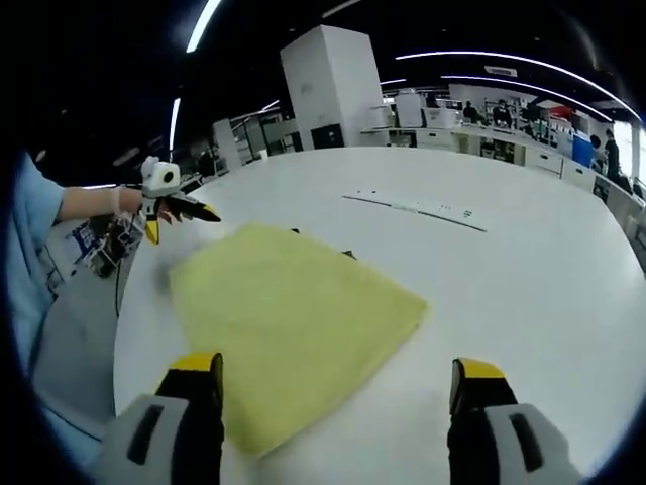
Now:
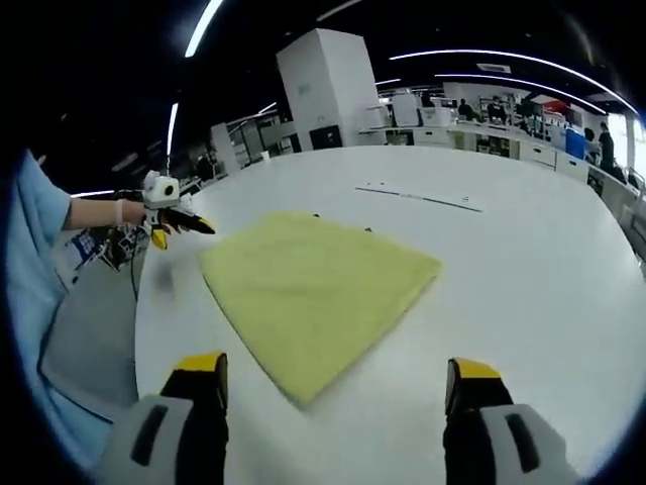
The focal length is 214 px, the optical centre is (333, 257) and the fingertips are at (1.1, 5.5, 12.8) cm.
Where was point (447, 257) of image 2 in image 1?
[439, 290]
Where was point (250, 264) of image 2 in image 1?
[220, 286]
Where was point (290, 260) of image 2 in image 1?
[259, 286]
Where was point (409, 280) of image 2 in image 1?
[391, 325]
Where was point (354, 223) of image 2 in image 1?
[336, 243]
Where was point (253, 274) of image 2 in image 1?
[221, 300]
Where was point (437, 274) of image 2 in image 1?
[423, 319]
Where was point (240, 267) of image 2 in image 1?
[210, 289]
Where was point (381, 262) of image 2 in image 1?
[357, 299]
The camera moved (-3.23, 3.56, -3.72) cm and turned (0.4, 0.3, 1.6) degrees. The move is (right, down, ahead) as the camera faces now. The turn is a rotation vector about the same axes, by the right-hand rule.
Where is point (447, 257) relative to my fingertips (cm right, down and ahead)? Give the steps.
In image 1: (439, 290)
Lens distortion: too large to triangulate
Depth ≈ 23.5 cm
Right of the camera ≈ 14.0 cm
Down from the camera ≈ -0.1 cm
From the fingertips = (right, down, depth) - fingertips = (14.0, -0.1, 23.5) - (1.1, 5.5, 12.8) = (12.9, -5.6, 10.7) cm
Is that point where the fingertips would close? no
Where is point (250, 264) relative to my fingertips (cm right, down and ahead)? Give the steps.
In image 1: (220, 286)
Lens distortion: too large to triangulate
Depth ≈ 31.0 cm
Right of the camera ≈ -12.7 cm
Down from the camera ≈ 1.0 cm
From the fingertips = (right, down, depth) - fingertips = (-12.7, 1.0, 31.0) - (1.1, 5.5, 12.8) = (-13.8, -4.5, 18.2) cm
Is that point where the fingertips would close? no
